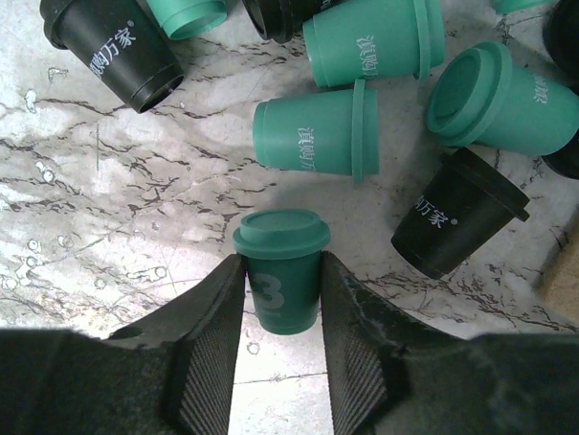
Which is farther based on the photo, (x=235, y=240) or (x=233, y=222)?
(x=233, y=222)

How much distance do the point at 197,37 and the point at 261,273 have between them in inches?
3.86

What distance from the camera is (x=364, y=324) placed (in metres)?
0.080

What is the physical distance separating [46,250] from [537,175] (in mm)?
214

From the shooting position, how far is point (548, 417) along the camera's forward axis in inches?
1.15

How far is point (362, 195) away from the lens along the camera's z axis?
0.157 meters

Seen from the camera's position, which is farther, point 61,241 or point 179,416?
point 61,241

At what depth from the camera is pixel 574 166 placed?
137 millimetres

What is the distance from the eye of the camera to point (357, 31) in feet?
0.401

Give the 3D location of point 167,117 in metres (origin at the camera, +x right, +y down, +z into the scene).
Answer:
(-0.051, -0.042, 0.156)

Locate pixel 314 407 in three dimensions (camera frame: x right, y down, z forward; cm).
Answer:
(1.1, 8.8, 17.2)

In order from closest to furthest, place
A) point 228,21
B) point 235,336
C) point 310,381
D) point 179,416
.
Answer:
point 179,416 → point 235,336 → point 228,21 → point 310,381

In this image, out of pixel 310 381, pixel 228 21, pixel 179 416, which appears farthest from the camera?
pixel 310 381

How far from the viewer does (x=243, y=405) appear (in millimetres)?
174

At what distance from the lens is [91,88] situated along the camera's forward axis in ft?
0.513

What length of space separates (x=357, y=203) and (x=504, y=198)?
2.18 inches

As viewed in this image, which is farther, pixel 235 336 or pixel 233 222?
pixel 233 222

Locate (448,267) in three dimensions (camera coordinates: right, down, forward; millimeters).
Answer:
(59, 19, 138)

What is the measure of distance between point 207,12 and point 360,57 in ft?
0.181

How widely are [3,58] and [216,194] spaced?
0.106 metres

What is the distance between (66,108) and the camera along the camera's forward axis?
0.158 metres

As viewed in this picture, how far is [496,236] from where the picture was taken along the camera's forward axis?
0.157 m

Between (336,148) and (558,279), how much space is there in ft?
0.351
